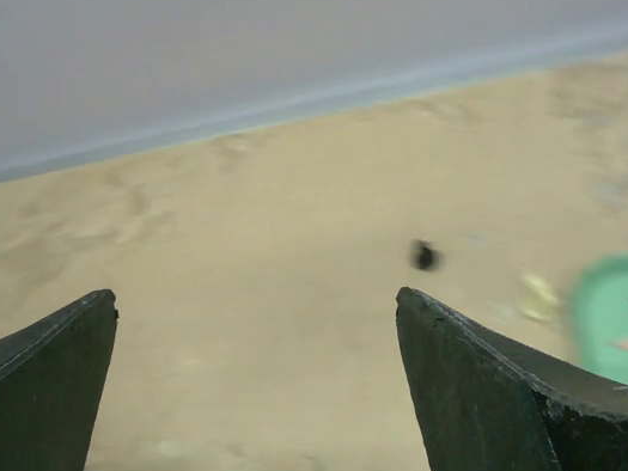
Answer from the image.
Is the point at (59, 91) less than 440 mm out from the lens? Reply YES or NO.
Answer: NO.
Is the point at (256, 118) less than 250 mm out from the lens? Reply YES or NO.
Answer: NO.
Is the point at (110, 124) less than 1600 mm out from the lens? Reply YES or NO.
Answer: YES.
